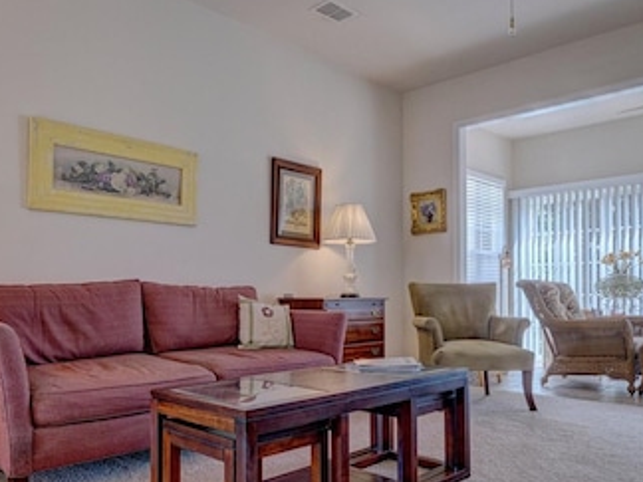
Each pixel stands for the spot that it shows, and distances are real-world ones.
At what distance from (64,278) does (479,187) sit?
5.01 meters

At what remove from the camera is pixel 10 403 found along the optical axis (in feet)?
6.12

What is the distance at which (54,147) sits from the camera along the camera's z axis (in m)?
2.97

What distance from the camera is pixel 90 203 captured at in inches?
122

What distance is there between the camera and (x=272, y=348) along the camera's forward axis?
325cm

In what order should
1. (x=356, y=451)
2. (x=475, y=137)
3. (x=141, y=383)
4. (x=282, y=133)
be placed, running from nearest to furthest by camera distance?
(x=141, y=383), (x=356, y=451), (x=282, y=133), (x=475, y=137)

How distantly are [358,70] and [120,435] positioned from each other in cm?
388

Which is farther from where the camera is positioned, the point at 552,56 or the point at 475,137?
the point at 475,137

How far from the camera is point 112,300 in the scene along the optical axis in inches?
112

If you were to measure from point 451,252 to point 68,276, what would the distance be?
11.1ft

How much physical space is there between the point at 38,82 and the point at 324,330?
7.08ft

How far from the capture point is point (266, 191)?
4219 millimetres

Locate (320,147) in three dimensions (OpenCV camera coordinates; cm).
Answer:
(-3, -77, 471)

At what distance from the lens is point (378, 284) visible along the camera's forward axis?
204 inches

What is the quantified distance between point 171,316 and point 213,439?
1.58m

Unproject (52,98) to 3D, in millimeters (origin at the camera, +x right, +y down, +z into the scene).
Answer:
(-1511, -792, 3000)

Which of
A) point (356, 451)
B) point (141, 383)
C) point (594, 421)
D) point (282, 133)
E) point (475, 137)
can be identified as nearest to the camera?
point (141, 383)

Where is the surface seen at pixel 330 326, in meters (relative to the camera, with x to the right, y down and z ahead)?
(0.05, 0.54, 3.36)

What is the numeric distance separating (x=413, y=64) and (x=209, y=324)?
3.03 meters

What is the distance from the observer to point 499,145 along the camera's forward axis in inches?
279

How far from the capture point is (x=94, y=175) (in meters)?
3.13

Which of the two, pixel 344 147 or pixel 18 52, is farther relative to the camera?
pixel 344 147

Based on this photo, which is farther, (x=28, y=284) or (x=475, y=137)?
(x=475, y=137)
